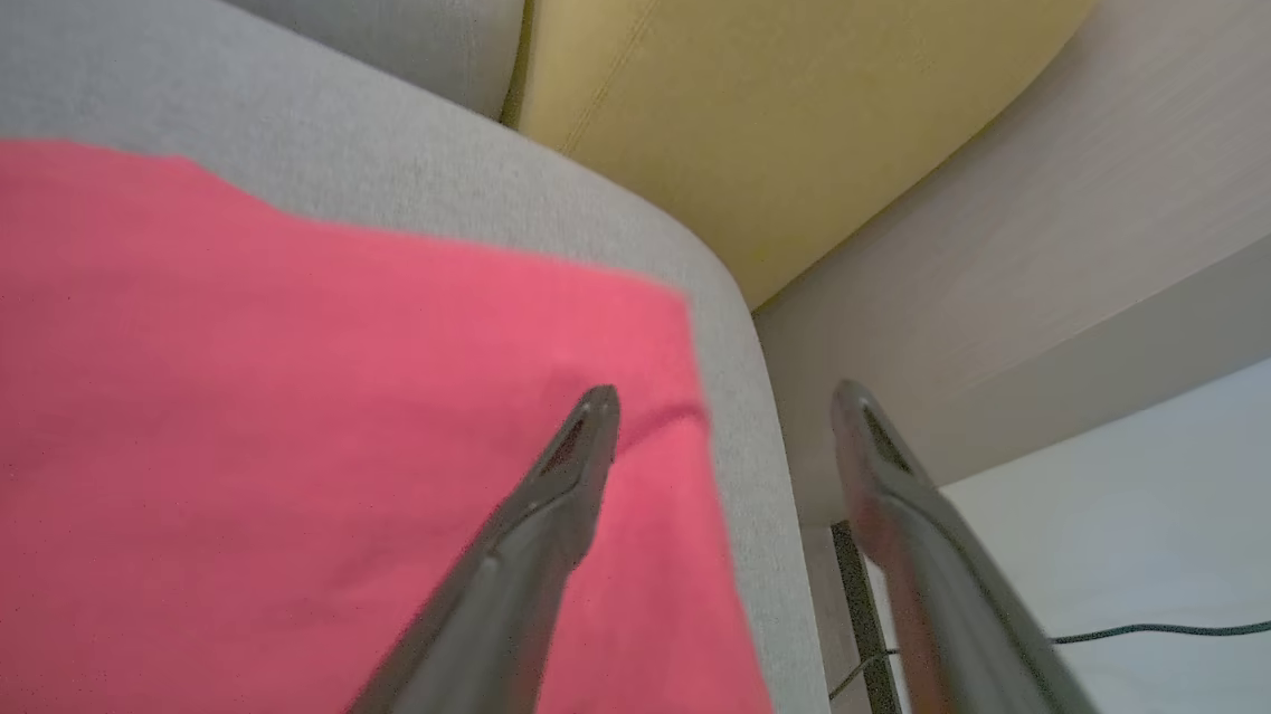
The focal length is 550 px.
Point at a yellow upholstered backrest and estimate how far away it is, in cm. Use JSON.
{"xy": [777, 50], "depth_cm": 35.8}
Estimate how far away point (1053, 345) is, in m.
0.40
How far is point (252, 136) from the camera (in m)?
0.21
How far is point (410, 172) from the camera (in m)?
0.26
